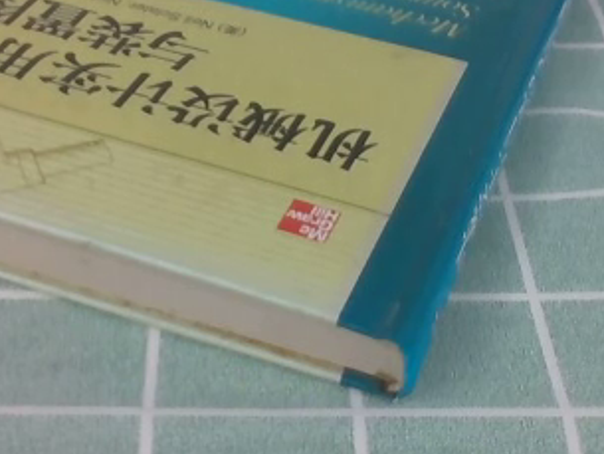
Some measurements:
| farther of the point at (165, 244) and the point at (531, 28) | point at (531, 28) |
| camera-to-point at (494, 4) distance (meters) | 0.354 |
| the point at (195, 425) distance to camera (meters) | 0.259 |
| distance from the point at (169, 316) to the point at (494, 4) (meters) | 0.145 |
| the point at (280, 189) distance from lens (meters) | 0.284 |
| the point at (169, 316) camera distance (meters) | 0.275 |
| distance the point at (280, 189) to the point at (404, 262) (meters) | 0.037 |
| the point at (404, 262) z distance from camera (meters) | 0.266 |
